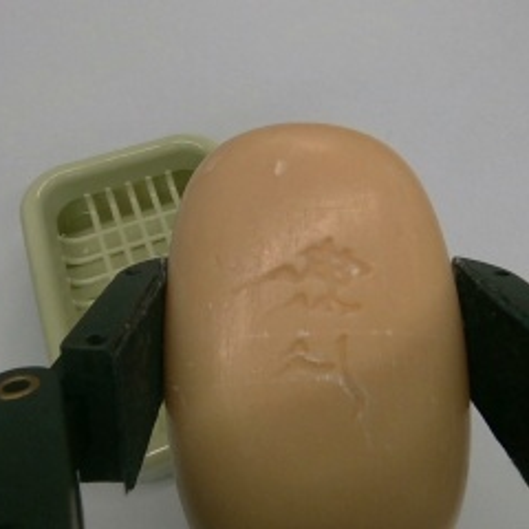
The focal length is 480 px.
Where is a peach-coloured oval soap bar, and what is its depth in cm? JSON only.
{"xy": [316, 373], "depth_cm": 7.5}
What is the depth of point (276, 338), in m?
0.08
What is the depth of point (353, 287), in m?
0.08
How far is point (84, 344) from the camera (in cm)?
6.8
